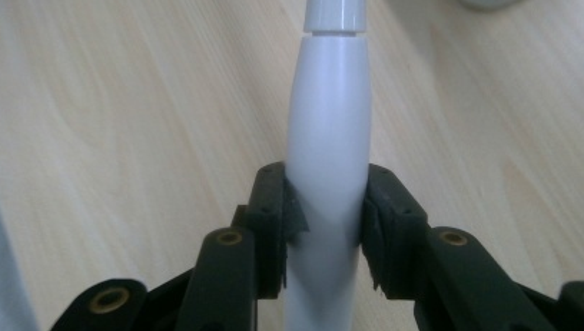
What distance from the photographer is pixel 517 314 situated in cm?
4.9

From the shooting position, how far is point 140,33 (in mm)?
183

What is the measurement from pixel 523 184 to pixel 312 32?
152mm

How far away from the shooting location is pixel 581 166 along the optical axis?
0.539 feet

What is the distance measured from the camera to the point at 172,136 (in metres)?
0.174

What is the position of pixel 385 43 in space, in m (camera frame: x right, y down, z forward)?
(0.054, -0.070, 0.177)

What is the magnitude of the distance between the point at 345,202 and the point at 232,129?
0.341 feet

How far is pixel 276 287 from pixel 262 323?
0.100 m

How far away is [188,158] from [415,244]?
0.438 feet

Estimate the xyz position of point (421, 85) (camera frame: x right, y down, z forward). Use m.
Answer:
(0.072, -0.045, 0.173)

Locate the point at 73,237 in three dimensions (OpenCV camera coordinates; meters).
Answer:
(-0.118, 0.039, 0.168)

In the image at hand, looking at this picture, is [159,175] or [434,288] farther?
[159,175]

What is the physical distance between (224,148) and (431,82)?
12.1 cm

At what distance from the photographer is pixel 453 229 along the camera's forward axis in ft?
0.235

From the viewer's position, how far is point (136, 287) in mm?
59

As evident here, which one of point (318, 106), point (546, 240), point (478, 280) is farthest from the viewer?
point (546, 240)

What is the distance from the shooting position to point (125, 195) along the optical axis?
6.69 inches

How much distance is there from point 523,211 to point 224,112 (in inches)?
6.66

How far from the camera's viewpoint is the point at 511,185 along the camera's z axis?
0.539ft

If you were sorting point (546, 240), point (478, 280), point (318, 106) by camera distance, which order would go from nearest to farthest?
point (478, 280) → point (318, 106) → point (546, 240)

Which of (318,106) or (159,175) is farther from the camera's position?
(159,175)

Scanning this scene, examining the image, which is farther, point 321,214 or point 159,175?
point 159,175

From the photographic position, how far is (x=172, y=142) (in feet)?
0.568
